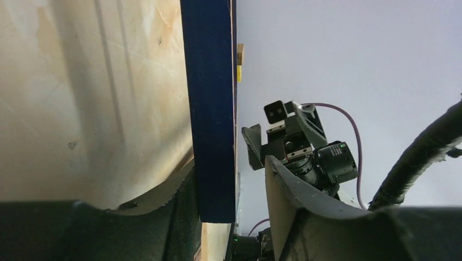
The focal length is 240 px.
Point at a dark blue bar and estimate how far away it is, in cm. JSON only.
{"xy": [206, 13], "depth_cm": 8.9}
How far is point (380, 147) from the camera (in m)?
0.797
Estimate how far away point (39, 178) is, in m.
0.075
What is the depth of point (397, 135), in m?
0.778
